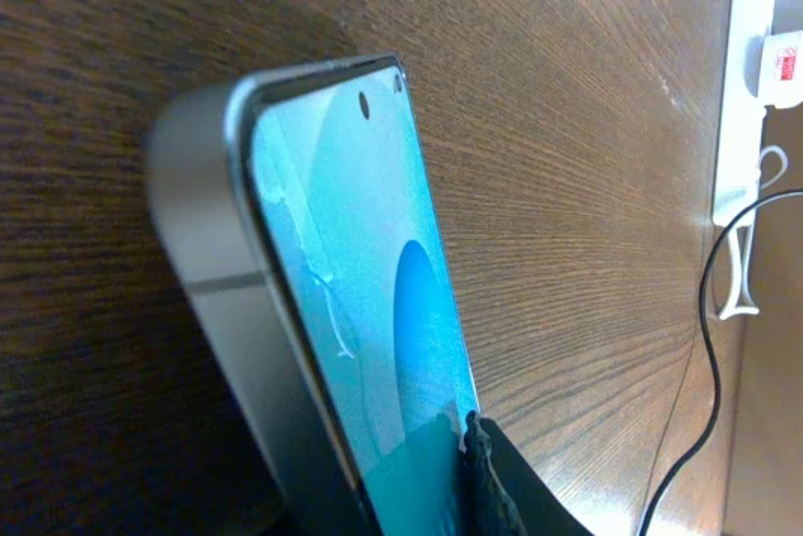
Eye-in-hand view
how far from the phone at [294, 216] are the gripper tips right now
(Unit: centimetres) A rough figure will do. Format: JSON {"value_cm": 6}
